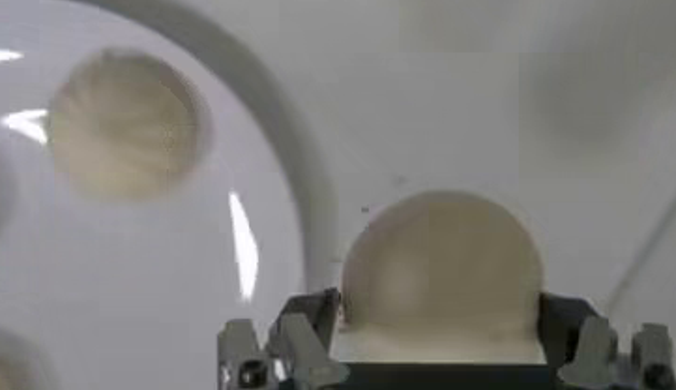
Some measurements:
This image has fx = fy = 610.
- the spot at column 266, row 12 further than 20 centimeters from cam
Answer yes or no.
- yes
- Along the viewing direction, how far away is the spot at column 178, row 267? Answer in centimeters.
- 44.4 centimeters.
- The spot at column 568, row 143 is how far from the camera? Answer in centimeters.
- Roughly 46.8 centimeters.
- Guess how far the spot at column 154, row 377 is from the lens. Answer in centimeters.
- 45.9 centimeters from the camera.
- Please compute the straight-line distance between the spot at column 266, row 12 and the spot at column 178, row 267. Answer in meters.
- About 0.186 meters.
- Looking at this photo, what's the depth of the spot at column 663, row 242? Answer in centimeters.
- It's roughly 49.6 centimeters from the lens.
